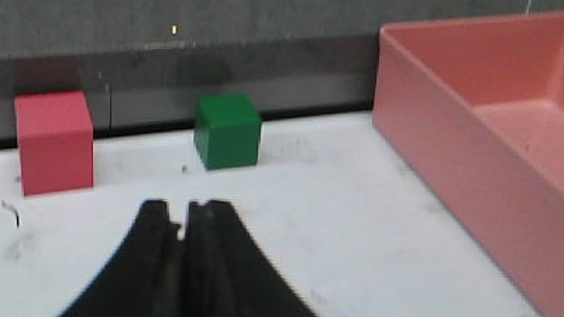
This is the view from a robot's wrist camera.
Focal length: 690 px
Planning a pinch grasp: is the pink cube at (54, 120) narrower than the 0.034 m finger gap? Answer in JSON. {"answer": false}
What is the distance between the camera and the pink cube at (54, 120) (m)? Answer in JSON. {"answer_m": 0.568}
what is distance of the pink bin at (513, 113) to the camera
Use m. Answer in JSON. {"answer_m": 0.746}
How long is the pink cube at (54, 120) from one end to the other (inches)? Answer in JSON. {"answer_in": 3.2}
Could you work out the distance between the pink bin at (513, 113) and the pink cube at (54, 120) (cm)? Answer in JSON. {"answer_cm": 49.1}
